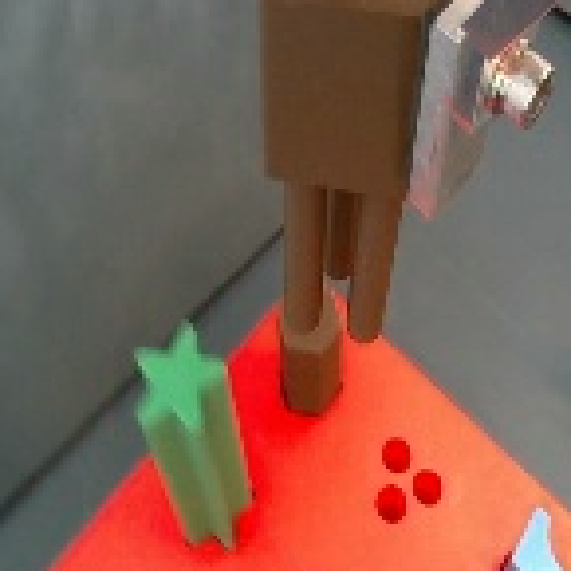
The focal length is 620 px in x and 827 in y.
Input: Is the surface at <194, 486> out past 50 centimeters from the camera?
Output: no
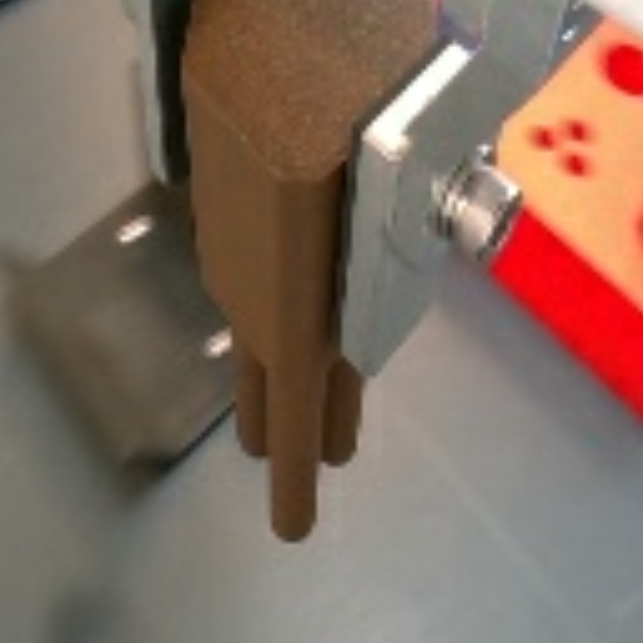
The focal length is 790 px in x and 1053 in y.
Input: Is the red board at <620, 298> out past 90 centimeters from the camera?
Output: no
